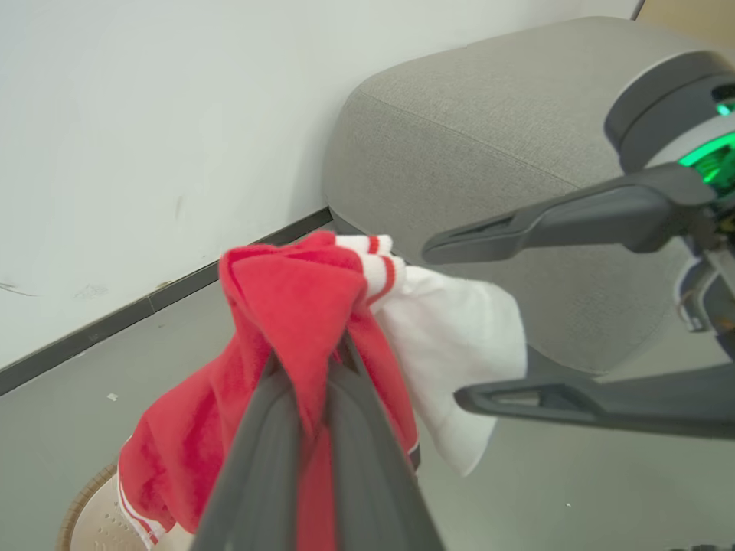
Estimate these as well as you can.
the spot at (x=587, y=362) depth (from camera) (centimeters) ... 51.6
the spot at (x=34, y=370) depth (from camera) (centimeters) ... 51.2
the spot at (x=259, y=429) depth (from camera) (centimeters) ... 6.3
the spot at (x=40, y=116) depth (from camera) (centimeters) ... 35.1
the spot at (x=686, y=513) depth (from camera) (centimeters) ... 53.0
